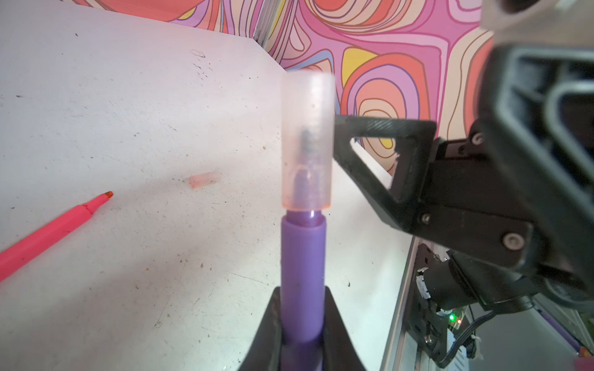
I wonder if the loose translucent cap at x=205, y=179 is further away from the camera than the spot at pixel x=75, y=352. Write 1 for yes and 0 for no. 1
Give the depth of the spot at pixel x=205, y=226 relative to the camera. In centimetres, please. Use a full sentence. The distance from the camera to the spot at pixel x=205, y=226 is 24.3 cm.
The spot at pixel x=179, y=236 is how far from the camera (centimetres)? Use a full sentence. The estimated depth of the spot at pixel x=179, y=236 from the camera is 22.3 cm.
What's the z-distance of the spot at pixel x=250, y=153 from the camera (centimetres)? Use a full sentence. In this image, the depth of the spot at pixel x=250, y=153 is roughly 35.6 cm.
